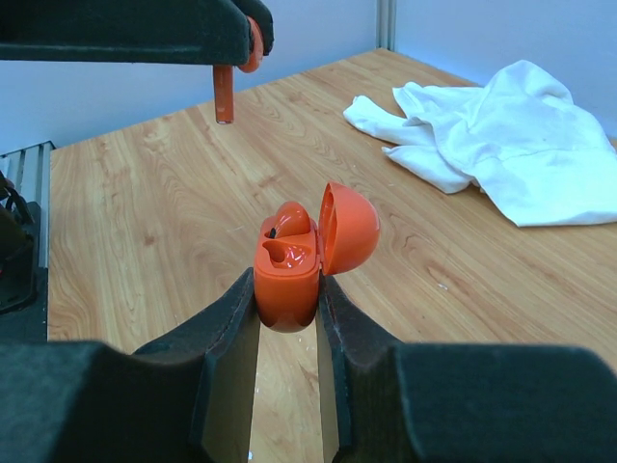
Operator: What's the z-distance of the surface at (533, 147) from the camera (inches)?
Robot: 17.3
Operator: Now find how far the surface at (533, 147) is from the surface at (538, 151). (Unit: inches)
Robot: 0.3
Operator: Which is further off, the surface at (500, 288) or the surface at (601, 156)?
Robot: surface at (601, 156)
